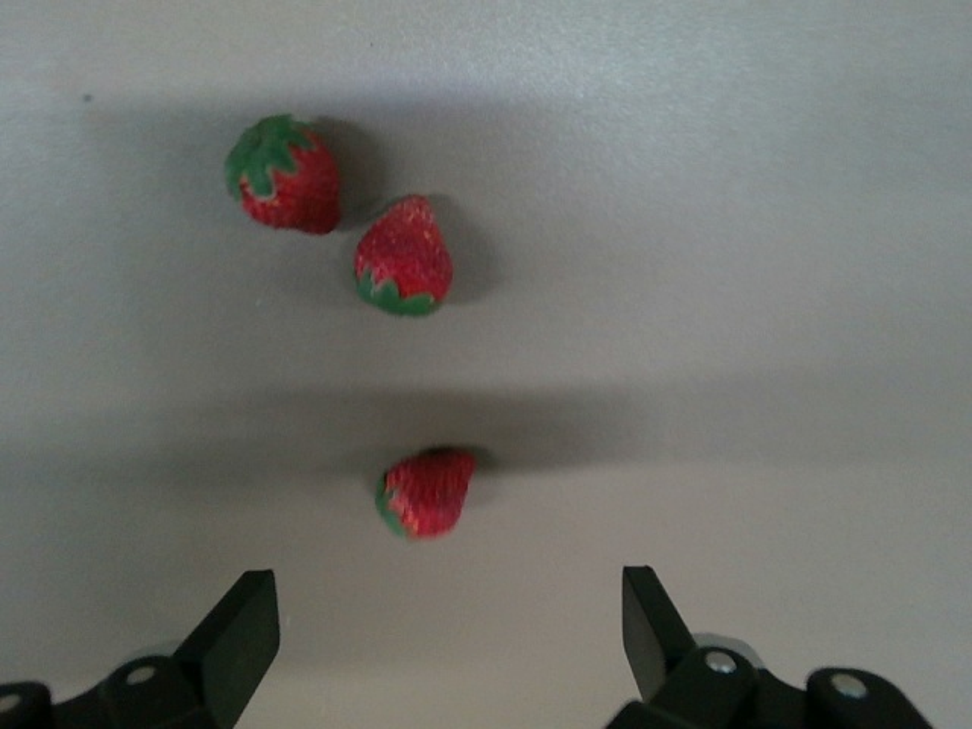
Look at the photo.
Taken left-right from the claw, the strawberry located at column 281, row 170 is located 1.8 inches left.
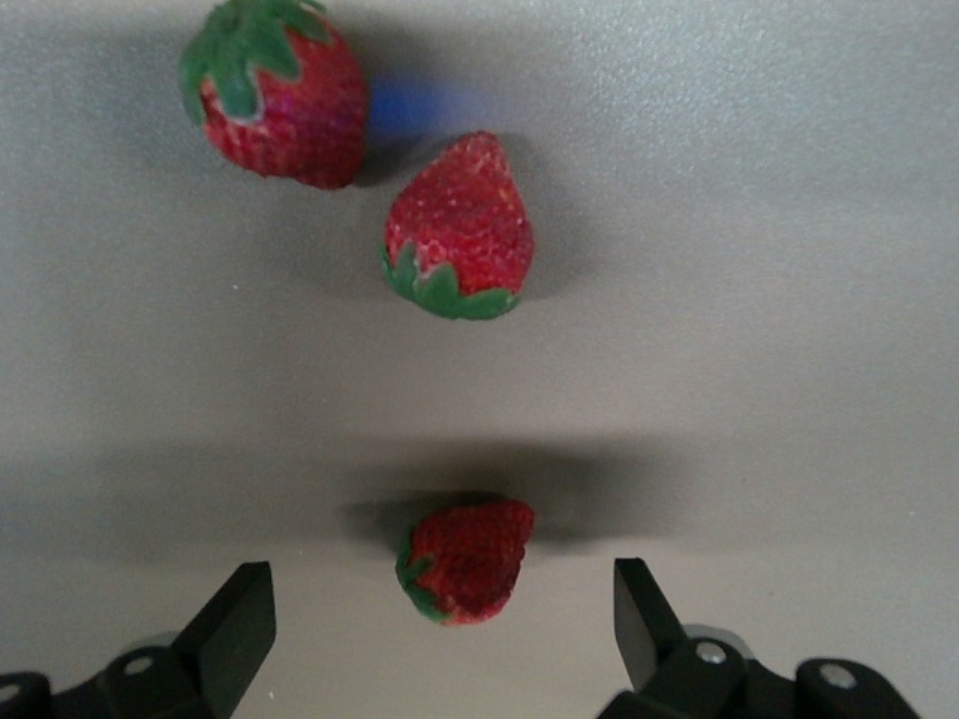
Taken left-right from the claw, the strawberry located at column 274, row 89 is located 0.9 inches left.
